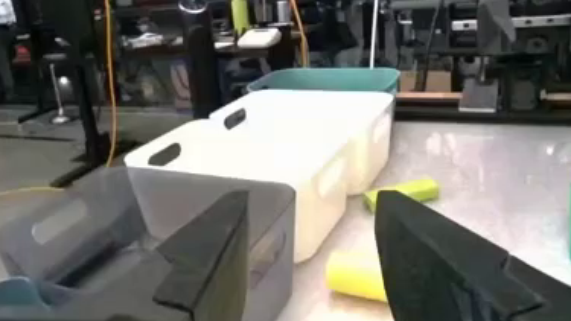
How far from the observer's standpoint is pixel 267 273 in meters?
0.341

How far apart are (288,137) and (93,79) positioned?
111.29 inches

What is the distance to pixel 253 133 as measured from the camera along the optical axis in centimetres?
66.9

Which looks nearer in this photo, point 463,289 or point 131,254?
point 463,289

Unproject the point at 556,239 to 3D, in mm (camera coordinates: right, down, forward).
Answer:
(228, 66, 434)

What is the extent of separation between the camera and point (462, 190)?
1.743 ft

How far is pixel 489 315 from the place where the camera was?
63mm

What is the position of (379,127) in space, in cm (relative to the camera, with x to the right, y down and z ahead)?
(10.2, -3.7, 54.5)

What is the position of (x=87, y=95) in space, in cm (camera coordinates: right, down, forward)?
(-120.2, -39.7, 289.6)

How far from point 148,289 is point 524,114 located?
72.6cm

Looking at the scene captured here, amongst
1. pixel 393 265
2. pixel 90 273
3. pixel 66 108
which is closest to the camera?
pixel 393 265

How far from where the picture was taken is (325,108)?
633 millimetres

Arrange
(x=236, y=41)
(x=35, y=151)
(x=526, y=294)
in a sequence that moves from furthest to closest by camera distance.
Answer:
(x=35, y=151) → (x=236, y=41) → (x=526, y=294)

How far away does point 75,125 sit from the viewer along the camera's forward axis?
393.6 cm

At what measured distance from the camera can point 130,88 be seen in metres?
4.040

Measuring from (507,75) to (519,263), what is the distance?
0.689 metres

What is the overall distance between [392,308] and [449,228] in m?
0.022

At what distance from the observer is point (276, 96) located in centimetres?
66.8

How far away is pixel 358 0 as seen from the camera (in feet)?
11.565

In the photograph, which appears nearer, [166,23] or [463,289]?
[463,289]

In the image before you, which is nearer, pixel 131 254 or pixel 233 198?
pixel 233 198

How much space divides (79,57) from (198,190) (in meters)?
2.267

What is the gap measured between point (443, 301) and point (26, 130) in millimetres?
4423
